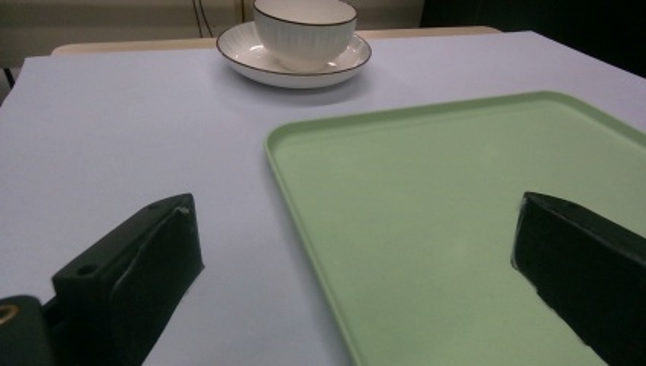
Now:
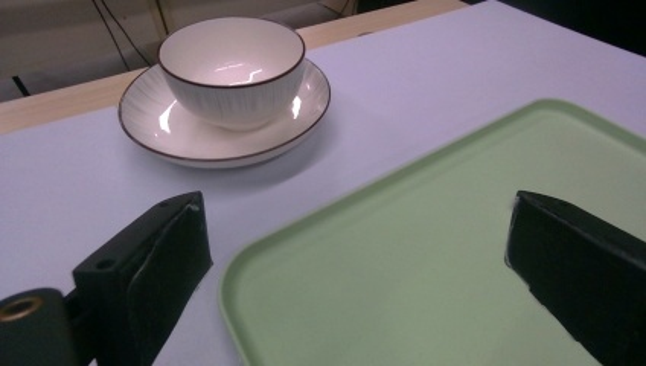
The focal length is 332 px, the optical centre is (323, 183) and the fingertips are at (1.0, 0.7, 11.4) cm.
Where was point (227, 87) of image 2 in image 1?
[298, 23]
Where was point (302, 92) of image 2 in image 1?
[348, 52]
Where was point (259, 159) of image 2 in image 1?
[308, 82]
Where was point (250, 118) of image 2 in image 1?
[308, 55]
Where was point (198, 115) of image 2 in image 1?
[272, 48]
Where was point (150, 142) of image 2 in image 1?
[233, 57]
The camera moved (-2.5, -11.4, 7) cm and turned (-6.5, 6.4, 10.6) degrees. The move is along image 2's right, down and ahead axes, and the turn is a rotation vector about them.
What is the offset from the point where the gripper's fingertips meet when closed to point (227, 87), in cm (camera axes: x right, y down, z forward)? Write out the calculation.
Match in image 1: (298, 23)
Lens distortion: small
Corrected for the turn = (298, 23) rotated by (6.5, -6.4, -10.6) degrees = (222, -18)
Parallax in y = -18 - 87 = -105 px
Pixels from centre = -18 - 183 = -201 px
Depth = (focal length × move down - pixels from centre × move ahead) / parallax = (332 × (-11.4) - (-201) × 7) / (-105) = (-3784.8 - (-1407)) / (-105) = -2377.8 / (-105) = 22.6 cm
Right of the camera = (x - centre x) × depth / focal length = (227 - 323) × 22.6 / 332 = -6.5 cm
Down from the camera = (y - centre y) × depth / focal length = (87 - 183) × 22.6 / 332 = -6.5 cm
Offset = (right, down, depth) - fingertips = (-6.5, -6.5, 22.6) - (1.0, 0.7, 11.4) = (-7.5, -7.2, 11.2) cm
Would the fingertips close on that exact spot? no
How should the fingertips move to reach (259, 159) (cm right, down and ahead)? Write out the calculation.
Match in image 1: (308, 82)
Lens distortion: small
Corrected for the turn = (308, 82) rotated by (6.5, -6.4, -10.6) degrees = (246, 46)
Parallax in y = 46 - 159 = -113 px
Pixels from centre = 46 - 183 = -137 px
Depth = (focal length × move down - pixels from centre × move ahead) / parallax = (332 × (-11.4) - (-137) × 7) / (-113) = (-3784.8 - (-959)) / (-113) = -2825.8 / (-113) = 25.0 cm
Right of the camera = (x - centre x) × depth / focal length = (259 - 323) × 25.0 / 332 = -4.8 cm
Down from the camera = (y - centre y) × depth / focal length = (159 - 183) × 25.0 / 332 = -1.8 cm
Offset = (right, down, depth) - fingertips = (-4.8, -1.8, 25.0) - (1.0, 0.7, 11.4) = (-5.8, -2.5, 13.6) cm
Would the fingertips close on that exact spot? no
